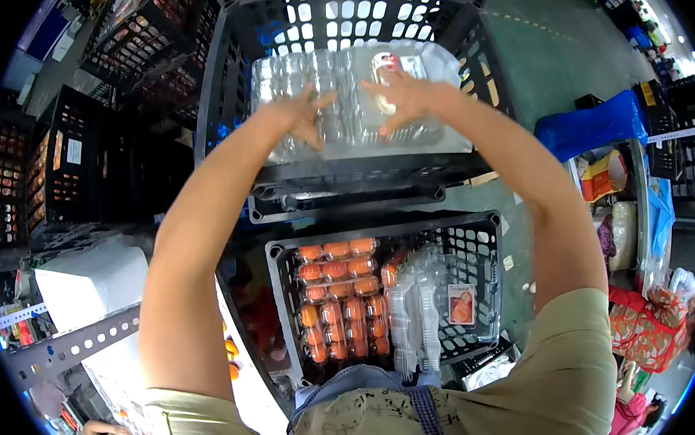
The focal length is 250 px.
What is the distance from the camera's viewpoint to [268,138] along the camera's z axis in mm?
245

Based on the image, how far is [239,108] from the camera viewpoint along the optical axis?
38.6 centimetres

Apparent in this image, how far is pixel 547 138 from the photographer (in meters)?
1.103

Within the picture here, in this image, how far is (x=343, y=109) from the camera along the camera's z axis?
1.391 ft

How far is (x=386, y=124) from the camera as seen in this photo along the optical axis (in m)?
0.390

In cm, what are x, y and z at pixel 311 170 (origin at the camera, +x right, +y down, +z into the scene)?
(-4.1, -5.4, 27.9)

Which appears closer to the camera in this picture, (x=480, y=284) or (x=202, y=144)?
(x=202, y=144)

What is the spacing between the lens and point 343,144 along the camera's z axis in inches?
17.21

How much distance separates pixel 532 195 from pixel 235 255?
1.046 m

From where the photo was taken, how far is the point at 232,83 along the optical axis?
34.8 cm

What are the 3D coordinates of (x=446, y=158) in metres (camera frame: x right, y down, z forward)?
(0.125, -0.074, 0.287)

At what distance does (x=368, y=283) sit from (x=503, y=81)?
0.460 m

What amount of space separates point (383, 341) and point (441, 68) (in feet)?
1.988

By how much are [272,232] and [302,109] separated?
40.38 inches

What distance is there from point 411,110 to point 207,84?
30.5 cm

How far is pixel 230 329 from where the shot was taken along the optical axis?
444 mm

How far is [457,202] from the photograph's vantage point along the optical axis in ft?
4.678

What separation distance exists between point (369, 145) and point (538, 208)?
1.016 ft

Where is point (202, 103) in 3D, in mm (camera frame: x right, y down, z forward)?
(-204, -157, 272)
